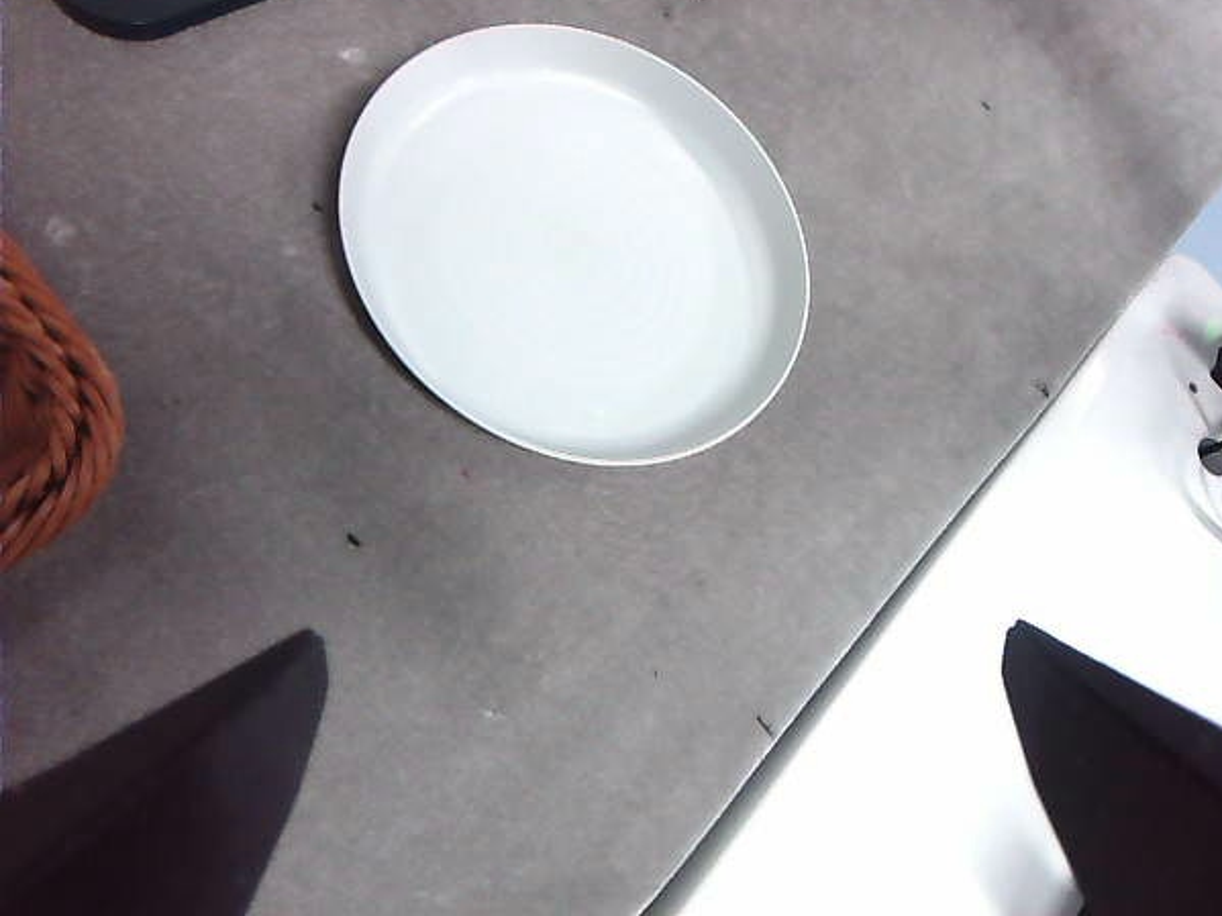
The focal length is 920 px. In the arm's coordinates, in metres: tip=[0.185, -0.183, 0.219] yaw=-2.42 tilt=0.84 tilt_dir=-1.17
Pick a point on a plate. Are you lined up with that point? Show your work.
Plate: at (766, 274)
Spot straight below the gripper: (465, 770)
Gap right in the image ≈ 0.108 m
Gap up in the image ≈ 0.201 m
Image right, in the arm's axes = (cos(yaw), sin(yaw)) = (cos(-2.42), sin(-2.42)) = (-0.751, -0.661)
Image up, in the arm's axes = (-sin(yaw), cos(yaw)) = (0.661, -0.751)
Move = gap right · image right + gap up · image up = 0.108 · (-0.751, -0.661) + 0.201 · (0.661, -0.751) = (0.052, -0.222) m
Goal = tip + move = (0.185, -0.183) + (0.052, -0.222) = (0.237, -0.405) m
Length of the move = √(0.052² + (-0.222)²) = 0.228 m
Lined up (within 0.02 m)? 0.228 ≥ 0.02, so no
